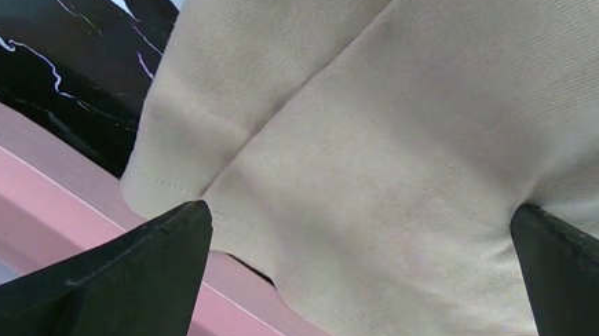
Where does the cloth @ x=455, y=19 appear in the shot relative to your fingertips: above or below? Above
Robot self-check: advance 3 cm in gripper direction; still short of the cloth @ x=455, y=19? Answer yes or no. No
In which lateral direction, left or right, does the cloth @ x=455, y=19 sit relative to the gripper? Right
